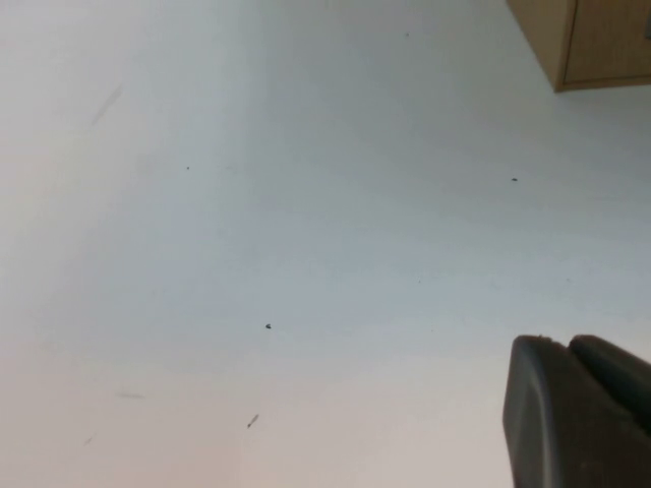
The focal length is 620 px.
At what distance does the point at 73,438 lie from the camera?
0.264 metres

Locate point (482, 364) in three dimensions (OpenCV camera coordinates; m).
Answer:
(0.065, 0.047, 0.259)

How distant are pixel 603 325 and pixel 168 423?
0.188 meters

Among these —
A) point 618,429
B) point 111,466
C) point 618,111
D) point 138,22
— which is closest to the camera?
point 618,429

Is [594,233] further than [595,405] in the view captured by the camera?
Yes

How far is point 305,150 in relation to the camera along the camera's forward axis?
1.284 ft

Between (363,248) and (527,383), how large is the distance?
0.220 metres

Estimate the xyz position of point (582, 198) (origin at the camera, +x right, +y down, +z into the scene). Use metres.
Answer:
(0.133, -0.027, 0.323)

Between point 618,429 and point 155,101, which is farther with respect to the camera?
point 155,101

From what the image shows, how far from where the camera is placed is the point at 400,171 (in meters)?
0.364

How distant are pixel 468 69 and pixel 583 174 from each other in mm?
135

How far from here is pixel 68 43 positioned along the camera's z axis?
0.563m

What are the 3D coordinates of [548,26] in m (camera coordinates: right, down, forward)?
(0.144, -0.146, 0.404)

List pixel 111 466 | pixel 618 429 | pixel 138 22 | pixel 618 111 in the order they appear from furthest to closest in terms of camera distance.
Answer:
pixel 138 22, pixel 618 111, pixel 111 466, pixel 618 429

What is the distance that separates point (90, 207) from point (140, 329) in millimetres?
115

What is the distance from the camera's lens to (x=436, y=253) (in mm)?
310

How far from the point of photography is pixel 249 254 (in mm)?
330

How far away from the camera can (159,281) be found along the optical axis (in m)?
0.326

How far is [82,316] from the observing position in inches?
12.42

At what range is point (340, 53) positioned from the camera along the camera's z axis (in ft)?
1.560

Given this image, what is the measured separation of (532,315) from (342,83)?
23.9 centimetres

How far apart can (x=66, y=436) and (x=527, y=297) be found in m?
0.210
